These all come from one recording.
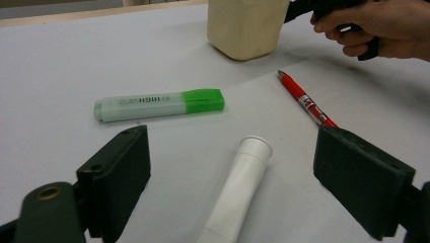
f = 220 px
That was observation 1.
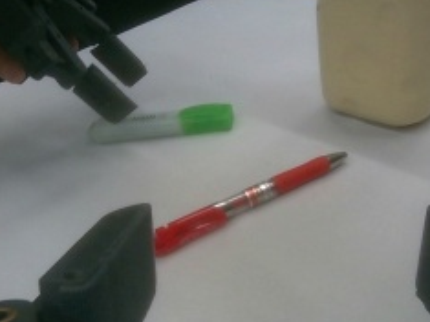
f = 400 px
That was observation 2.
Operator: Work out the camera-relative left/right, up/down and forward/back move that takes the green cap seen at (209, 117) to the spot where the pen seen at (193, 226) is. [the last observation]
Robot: 0.0 centimetres left / 8.0 centimetres down / 8.8 centimetres back.
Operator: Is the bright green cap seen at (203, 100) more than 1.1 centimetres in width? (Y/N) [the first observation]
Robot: Y.
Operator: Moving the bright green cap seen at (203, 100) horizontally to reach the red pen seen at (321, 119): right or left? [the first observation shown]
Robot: Right.
